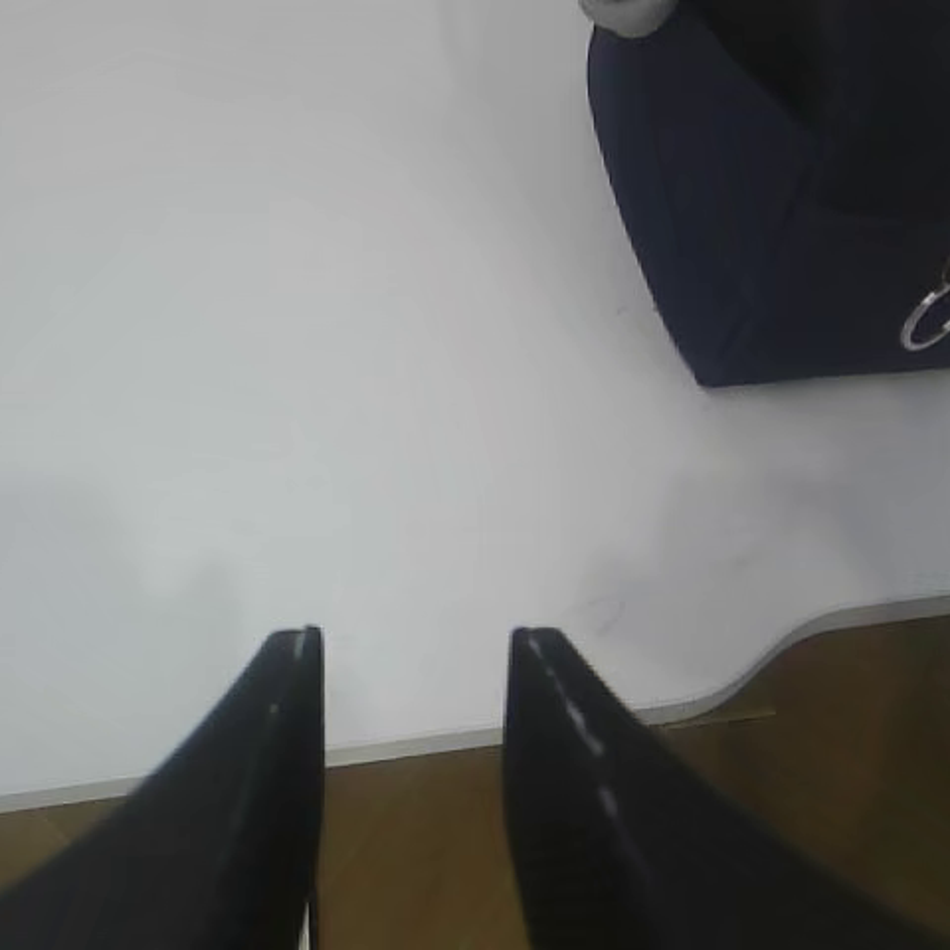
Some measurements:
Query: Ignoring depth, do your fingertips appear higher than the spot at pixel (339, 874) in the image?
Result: yes
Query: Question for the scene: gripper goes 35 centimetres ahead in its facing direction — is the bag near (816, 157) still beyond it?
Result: no
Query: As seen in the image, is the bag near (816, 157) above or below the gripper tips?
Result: above
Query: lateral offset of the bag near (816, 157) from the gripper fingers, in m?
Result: right 0.121
